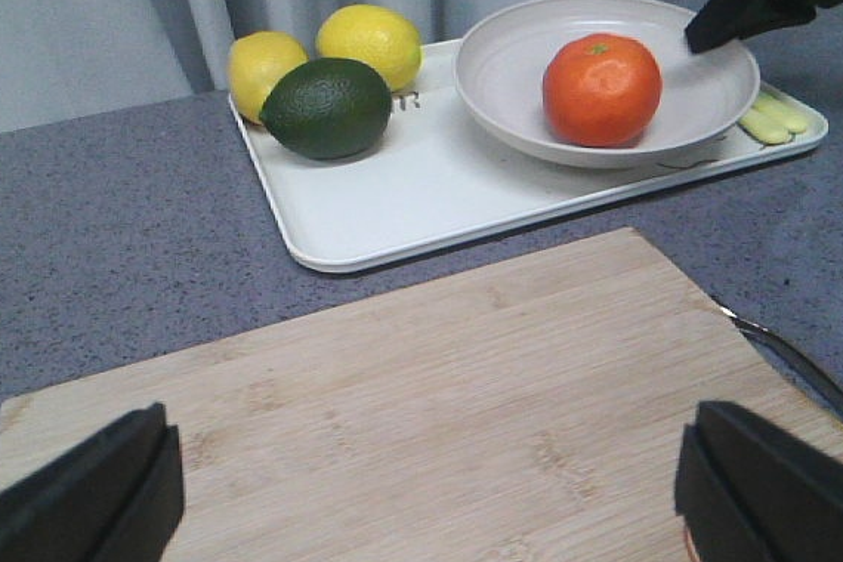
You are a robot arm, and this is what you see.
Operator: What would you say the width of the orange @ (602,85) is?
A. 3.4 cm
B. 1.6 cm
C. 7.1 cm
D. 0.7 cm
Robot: C
